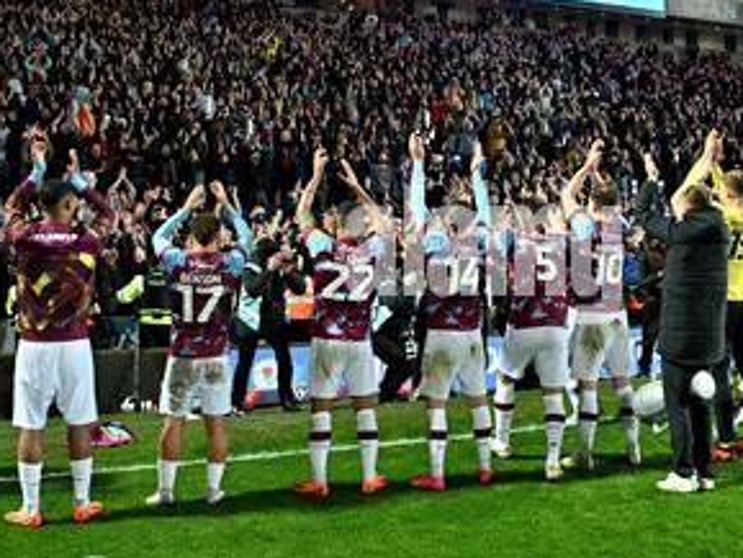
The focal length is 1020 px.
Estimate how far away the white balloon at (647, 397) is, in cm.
1050.0
